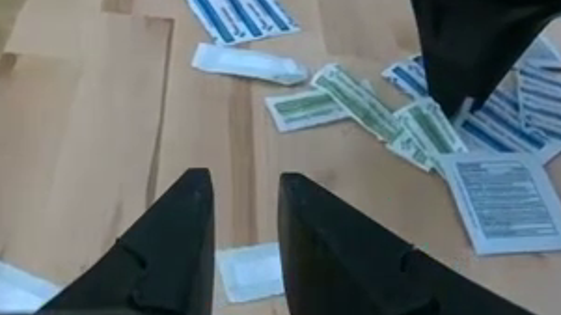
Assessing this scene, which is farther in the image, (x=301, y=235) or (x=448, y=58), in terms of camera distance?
(x=448, y=58)

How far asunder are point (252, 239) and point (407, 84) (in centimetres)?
13.5

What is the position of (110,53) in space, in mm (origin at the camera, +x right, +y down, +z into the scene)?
(-90, -55, 309)

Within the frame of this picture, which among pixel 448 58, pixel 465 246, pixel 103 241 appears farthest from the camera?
pixel 448 58

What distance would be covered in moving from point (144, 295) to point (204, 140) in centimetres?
21.8

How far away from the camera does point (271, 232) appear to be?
0.832ft

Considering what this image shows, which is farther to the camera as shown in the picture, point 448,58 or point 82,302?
point 448,58

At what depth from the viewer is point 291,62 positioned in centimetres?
32.7

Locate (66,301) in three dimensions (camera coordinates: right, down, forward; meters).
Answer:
(-0.022, 0.015, 0.062)

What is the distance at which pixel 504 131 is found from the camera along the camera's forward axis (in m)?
0.322

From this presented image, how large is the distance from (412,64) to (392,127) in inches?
2.26

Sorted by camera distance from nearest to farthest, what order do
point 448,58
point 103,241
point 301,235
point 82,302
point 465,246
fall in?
point 82,302, point 301,235, point 103,241, point 465,246, point 448,58

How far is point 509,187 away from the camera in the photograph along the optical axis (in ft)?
0.968

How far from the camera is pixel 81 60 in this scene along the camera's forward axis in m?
0.300

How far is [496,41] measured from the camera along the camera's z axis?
28.5cm

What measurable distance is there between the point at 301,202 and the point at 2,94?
229 millimetres

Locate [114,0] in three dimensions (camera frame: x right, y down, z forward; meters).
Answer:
(-0.098, -0.092, 0.340)

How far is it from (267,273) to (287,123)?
0.083m

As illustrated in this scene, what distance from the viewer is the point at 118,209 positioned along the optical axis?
24.6 cm

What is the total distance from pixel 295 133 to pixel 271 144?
1.5cm

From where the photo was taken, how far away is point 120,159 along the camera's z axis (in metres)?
0.263

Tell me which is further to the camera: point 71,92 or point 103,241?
point 71,92

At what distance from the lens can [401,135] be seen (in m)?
0.305
